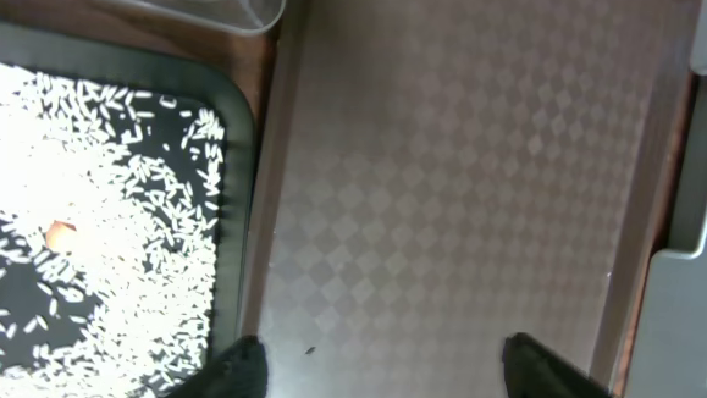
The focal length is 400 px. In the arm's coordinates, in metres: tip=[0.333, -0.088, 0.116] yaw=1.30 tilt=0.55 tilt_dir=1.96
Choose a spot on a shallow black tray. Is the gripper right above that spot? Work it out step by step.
Shallow black tray: pixel (56, 54)
Where the gripper would land: (275, 251)
Offset right in the image ≈ -0.085 m
Offset up in the image ≈ 0.088 m
Image right, in the arm's axes = (cos(yaw), sin(yaw)) = (cos(1.30), sin(1.30)) = (0.267, 0.964)
Image up, in the arm's axes = (-sin(yaw), cos(yaw)) = (-0.964, 0.267)
Move = offset right * image right + offset up * image up = -0.085 * (0.267, 0.964) + 0.088 * (-0.964, 0.267) = (-0.108, -0.058) m
Target = tip + move = (0.333, -0.088) + (-0.108, -0.058) = (0.225, -0.146) m
Distance to move = sqrt((-0.108)^2 + (-0.058)^2) = 0.123 m
Lined up (within 0.02 m)? 0.123 >= 0.02, so no
